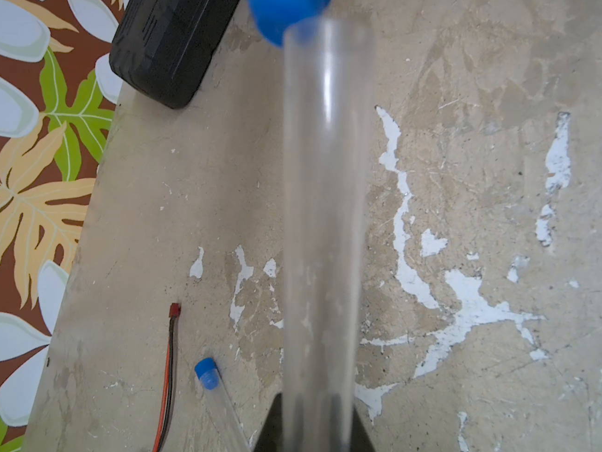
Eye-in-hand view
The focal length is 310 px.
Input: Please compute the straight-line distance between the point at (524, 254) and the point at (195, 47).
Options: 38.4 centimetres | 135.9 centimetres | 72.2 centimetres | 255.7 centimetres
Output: 38.4 centimetres
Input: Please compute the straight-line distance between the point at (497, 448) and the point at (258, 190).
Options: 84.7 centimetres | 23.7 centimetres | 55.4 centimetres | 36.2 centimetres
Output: 23.7 centimetres
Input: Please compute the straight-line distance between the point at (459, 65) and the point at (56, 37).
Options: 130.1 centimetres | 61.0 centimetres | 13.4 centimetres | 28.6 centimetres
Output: 61.0 centimetres
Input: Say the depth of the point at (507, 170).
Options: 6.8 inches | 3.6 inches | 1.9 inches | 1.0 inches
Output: 6.8 inches
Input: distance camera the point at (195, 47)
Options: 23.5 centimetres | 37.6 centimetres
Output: 37.6 centimetres
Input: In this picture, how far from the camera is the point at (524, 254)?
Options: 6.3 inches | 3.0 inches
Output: 6.3 inches
